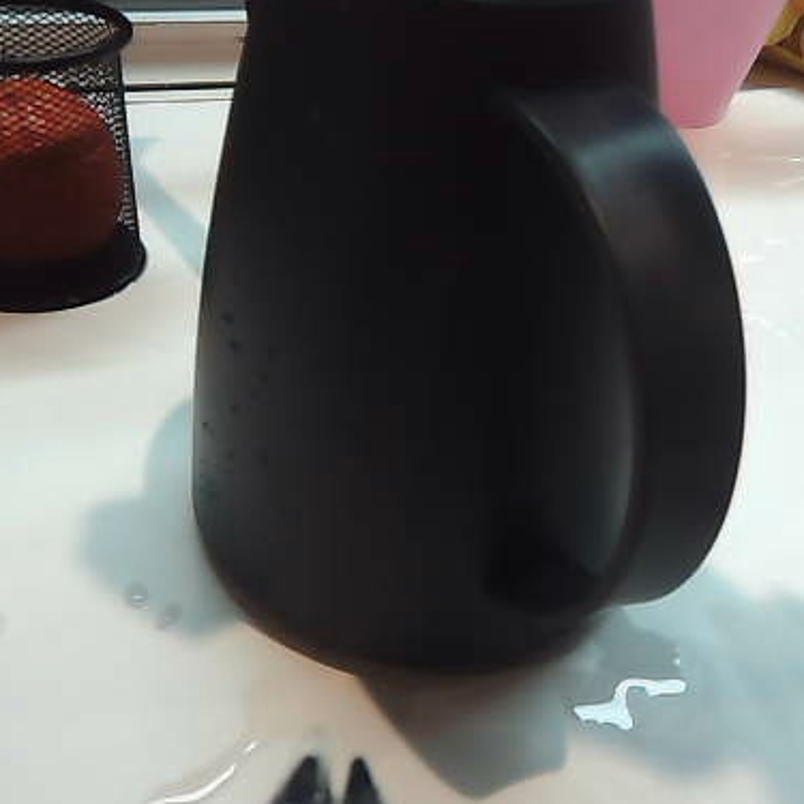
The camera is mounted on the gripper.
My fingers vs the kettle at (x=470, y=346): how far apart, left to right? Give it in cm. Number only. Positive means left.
-1.8

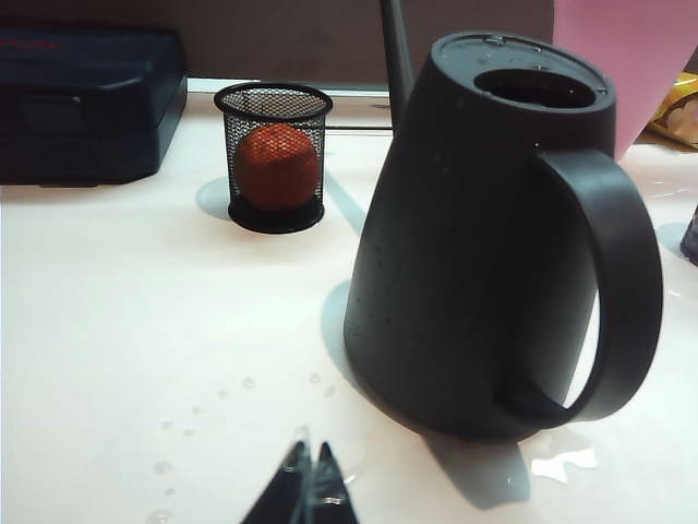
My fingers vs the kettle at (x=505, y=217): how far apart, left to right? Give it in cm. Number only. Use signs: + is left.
-6.7

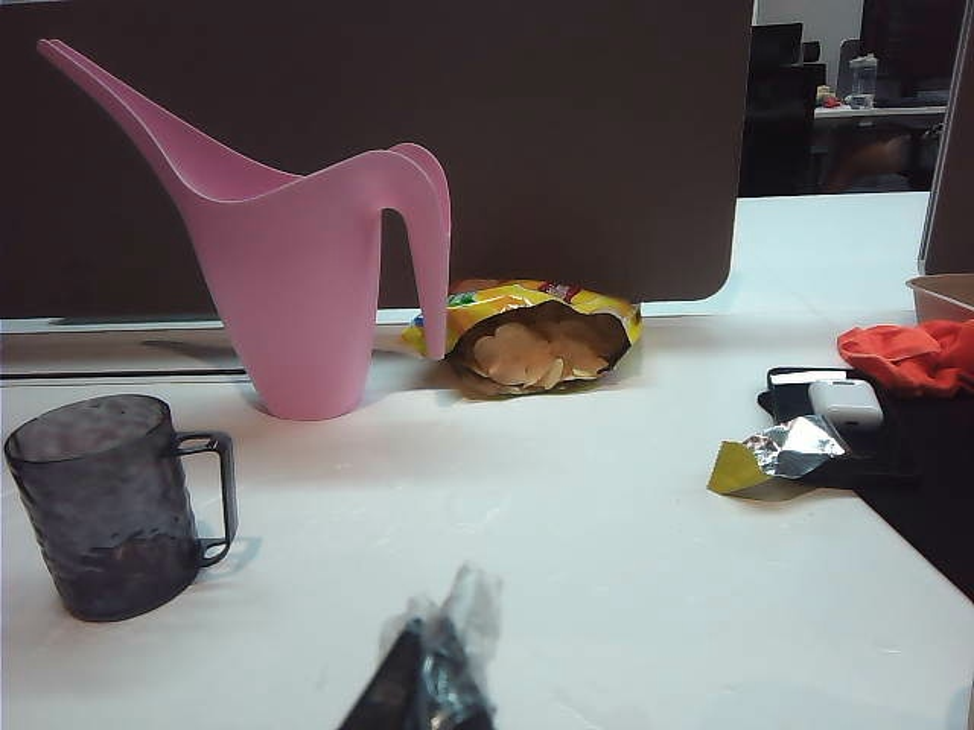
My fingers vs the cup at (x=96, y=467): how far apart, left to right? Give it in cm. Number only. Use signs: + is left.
18.5

